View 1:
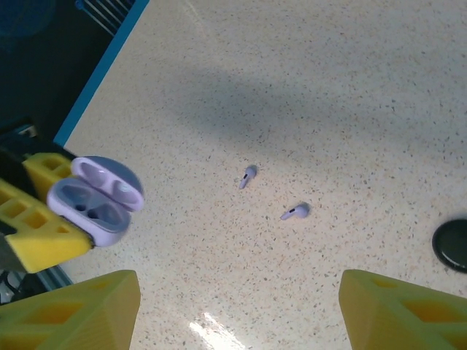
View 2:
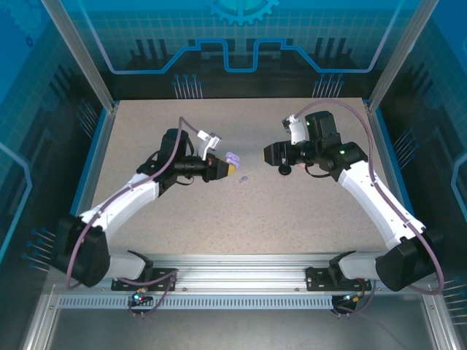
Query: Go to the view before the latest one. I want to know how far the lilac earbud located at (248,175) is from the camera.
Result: About 384 mm from the camera.
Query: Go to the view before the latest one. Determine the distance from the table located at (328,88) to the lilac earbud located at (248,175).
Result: My estimate is 161 mm.
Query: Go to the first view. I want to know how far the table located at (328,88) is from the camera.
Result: Roughly 384 mm from the viewpoint.
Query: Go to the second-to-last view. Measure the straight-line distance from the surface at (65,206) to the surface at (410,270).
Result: Around 303 mm.
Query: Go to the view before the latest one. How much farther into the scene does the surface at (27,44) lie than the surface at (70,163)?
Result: Something like 401 mm.
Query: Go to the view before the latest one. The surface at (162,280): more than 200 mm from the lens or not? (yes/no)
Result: yes
